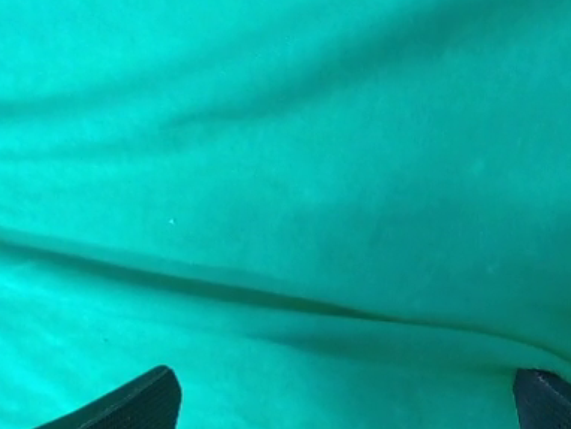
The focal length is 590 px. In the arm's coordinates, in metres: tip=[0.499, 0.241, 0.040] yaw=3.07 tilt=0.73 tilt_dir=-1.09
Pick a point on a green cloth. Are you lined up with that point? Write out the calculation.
Green cloth: at (349, 181)
Where the gripper would land if it went straight down: (373, 355)
Error right in the image ≈ -0.005 m
Error up in the image ≈ 0.048 m
Image right, in the arm's axes = (cos(yaw), sin(yaw)) = (cos(3.07), sin(3.07)) = (-0.997, 0.072)
Image up, in the arm's axes = (-sin(yaw), cos(yaw)) = (-0.072, -0.997)
Move = error right × image right + error up × image up = -0.005 × (-0.997, 0.072) + 0.048 × (-0.072, -0.997) = (0.002, -0.048) m
Target = tip + move = (0.499, 0.241) + (0.002, -0.048) = (0.501, 0.193) m
Length of the move = √(0.002² + (-0.048)²) = 0.048 m
Lined up (within 0.02 m)? 0.048 ≥ 0.02, so no
